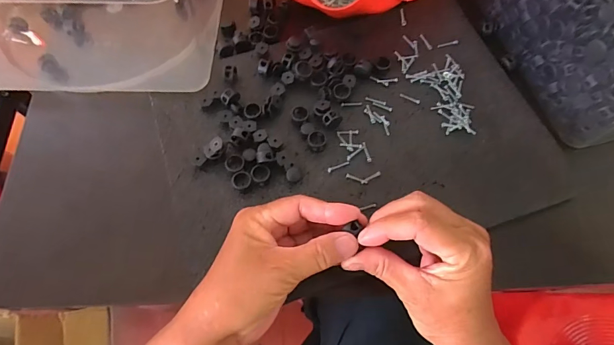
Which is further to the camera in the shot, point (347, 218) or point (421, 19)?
point (421, 19)

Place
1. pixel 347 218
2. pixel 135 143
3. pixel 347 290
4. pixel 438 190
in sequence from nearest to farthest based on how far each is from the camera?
pixel 347 218, pixel 438 190, pixel 135 143, pixel 347 290

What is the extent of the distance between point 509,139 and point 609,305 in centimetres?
43.0

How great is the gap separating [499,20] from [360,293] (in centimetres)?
32.1

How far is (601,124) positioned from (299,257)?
26.8 cm

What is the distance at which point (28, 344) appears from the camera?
450 millimetres

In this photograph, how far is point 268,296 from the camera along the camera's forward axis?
0.245m

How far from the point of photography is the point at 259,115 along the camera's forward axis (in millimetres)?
360

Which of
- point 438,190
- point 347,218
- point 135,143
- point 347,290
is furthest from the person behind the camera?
point 347,290

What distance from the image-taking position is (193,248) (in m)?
0.321

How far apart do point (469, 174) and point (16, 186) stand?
415 millimetres

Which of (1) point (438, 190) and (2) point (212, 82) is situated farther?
(2) point (212, 82)

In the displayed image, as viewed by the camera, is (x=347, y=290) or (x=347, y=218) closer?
(x=347, y=218)

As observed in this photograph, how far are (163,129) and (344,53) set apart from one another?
0.630 feet

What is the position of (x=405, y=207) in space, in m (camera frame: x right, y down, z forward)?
(0.067, 0.024, 0.263)

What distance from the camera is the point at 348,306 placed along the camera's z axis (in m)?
0.421

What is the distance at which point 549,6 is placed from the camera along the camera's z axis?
320 millimetres

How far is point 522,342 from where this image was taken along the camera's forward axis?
545mm

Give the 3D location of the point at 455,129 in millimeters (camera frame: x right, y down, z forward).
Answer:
(136, -40, 353)

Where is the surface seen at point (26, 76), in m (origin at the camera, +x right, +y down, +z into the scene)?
(-0.298, -0.102, 0.410)

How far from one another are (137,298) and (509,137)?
1.158 feet

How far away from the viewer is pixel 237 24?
42.7 cm

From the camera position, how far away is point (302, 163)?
34.7 centimetres
